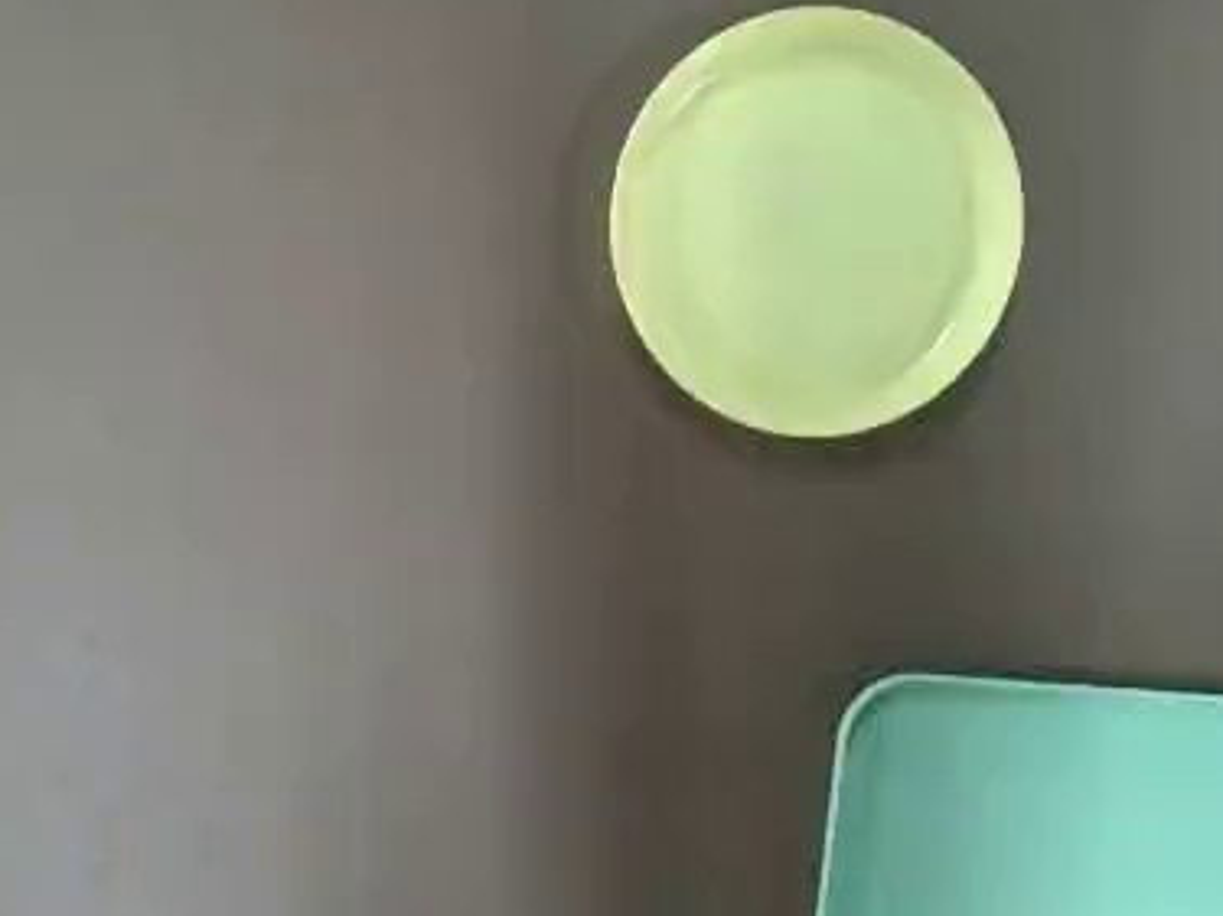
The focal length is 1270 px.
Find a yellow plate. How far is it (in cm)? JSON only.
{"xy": [813, 213], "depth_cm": 56.8}
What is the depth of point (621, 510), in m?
0.581
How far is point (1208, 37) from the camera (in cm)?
57.3
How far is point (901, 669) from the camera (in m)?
0.595
